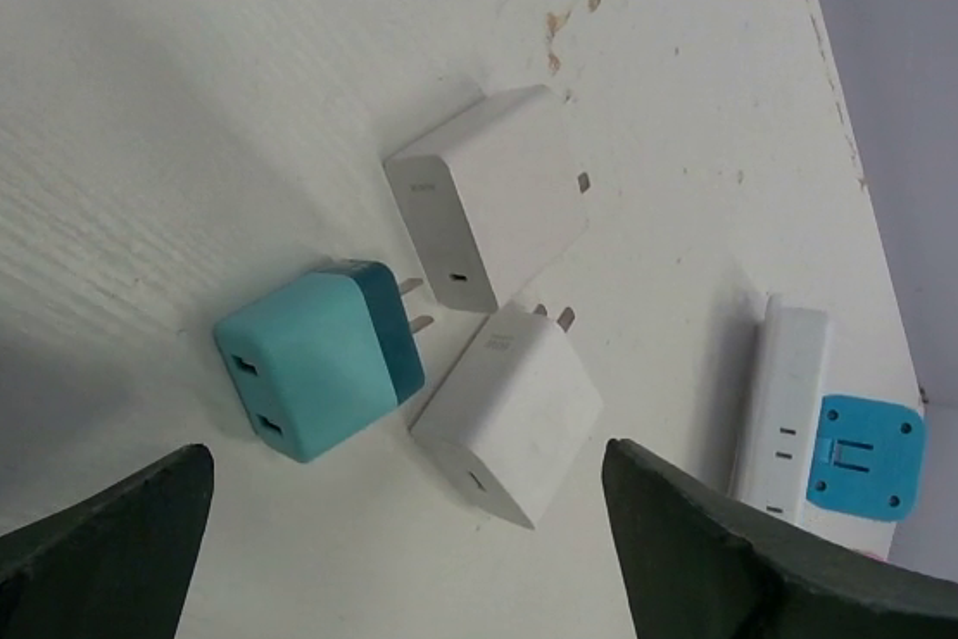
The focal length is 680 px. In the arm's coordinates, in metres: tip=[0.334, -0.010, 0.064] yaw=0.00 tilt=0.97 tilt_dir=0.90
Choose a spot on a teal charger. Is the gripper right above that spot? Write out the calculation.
Teal charger: at (316, 360)
Spot straight below the gripper: (321, 419)
Offset right in the image ≈ -0.001 m
Offset up in the image ≈ 0.015 m
Image right, in the arm's axes = (cos(yaw), sin(yaw)) = (cos(0.00), sin(0.00)) = (1.000, 0.000)
Image up, in the arm's axes = (-sin(yaw), cos(yaw)) = (0.000, 1.000)
Move = offset right · image right + offset up · image up = -0.001 · (1.000, 0.000) + 0.015 · (0.000, 1.000) = (-0.001, 0.015) m
New position = tip + move = (0.334, -0.010) + (-0.001, 0.015) = (0.333, 0.005) m
Length of the move = √((-0.001)² + 0.015²) = 0.015 m
Lined up (within 0.02 m)? 0.015 < 0.02, so yes
